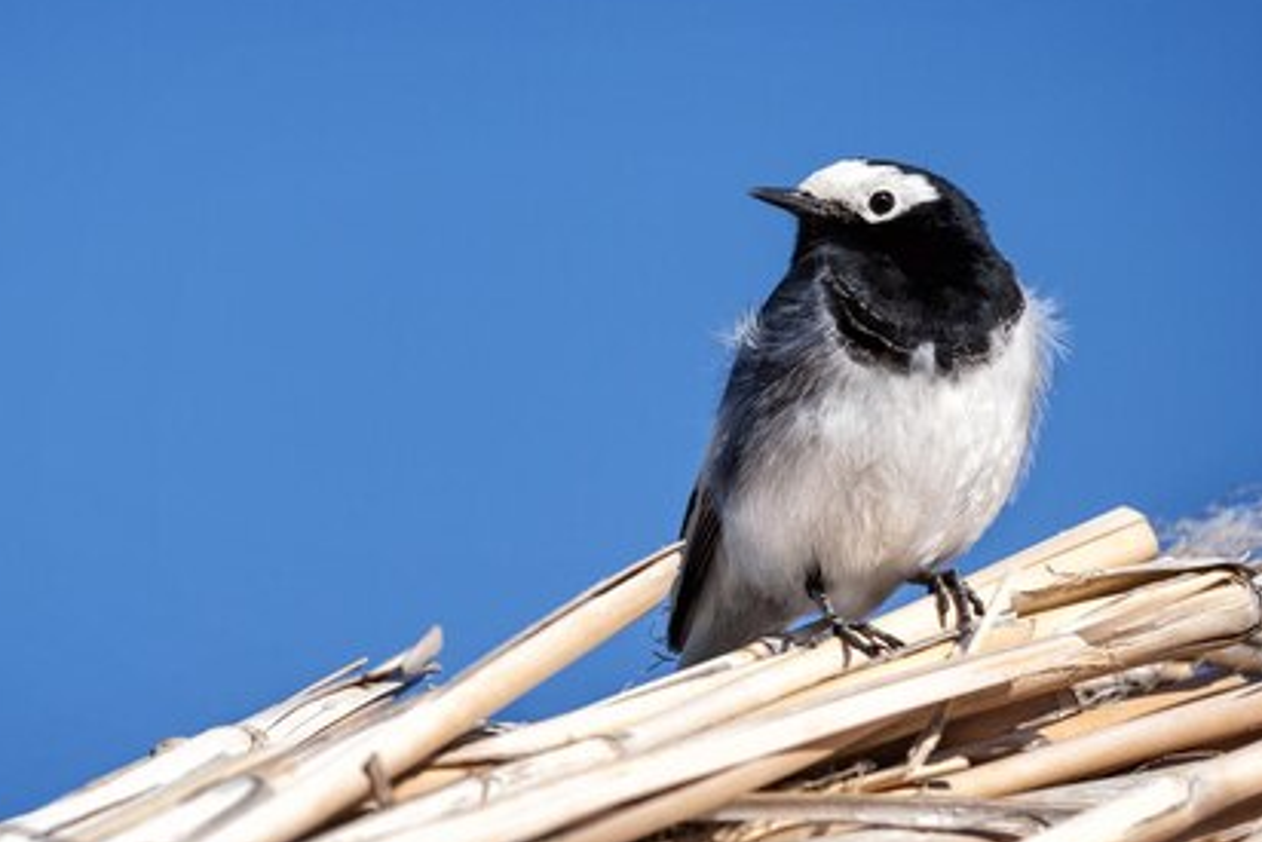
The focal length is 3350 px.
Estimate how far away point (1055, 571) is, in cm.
55.9
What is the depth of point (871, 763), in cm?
49.8
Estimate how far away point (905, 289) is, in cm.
65.1
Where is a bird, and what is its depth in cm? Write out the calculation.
Pixel: (862, 417)
Edge pixels: (727, 650), (960, 191)
Size in the image = sqrt((960 - 727)**2 + (650 - 191)**2) = 515 px
Physical size ~ 10.0 cm
Distance = focal length * physical size / size in the image = 3350 * 10.0 / 515 = 65.0 cm
